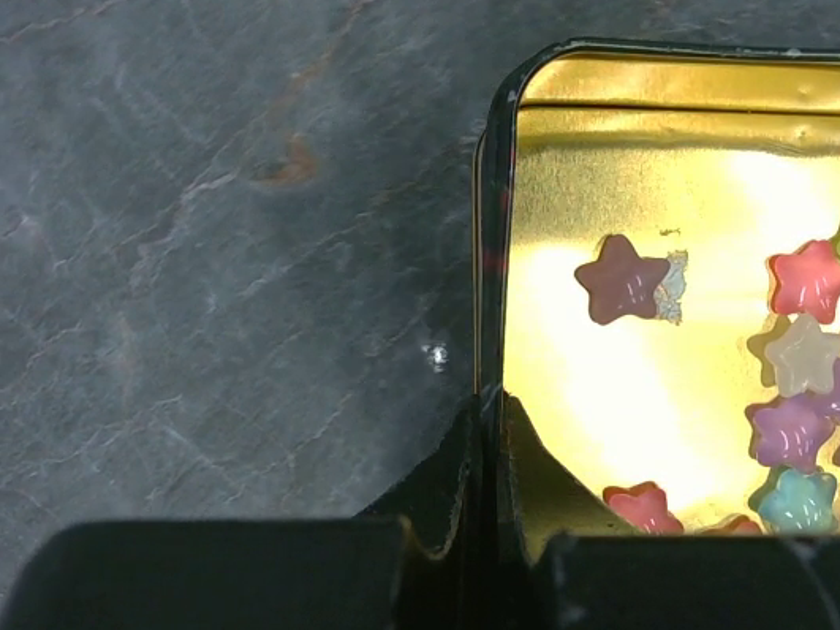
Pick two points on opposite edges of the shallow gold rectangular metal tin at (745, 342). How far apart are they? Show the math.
Physical size ~ 11.4 cm
Opposite edges: (741, 511), (754, 60)
Size in pixels = sqrt((754 - 741)**2 + (511 - 60)**2) = 451 px
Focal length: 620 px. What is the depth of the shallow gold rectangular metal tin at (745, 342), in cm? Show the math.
Distance = focal length * physical size / size in pixels = 620 * 11.4 / 451 = 15.7 cm
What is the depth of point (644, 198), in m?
0.16
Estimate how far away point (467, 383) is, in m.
0.18
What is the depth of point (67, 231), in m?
0.18
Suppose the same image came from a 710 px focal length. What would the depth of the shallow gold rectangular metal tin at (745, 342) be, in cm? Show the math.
Distance = focal length * physical size / size in pixels = 710 * 11.4 / 451 = 17.9 cm
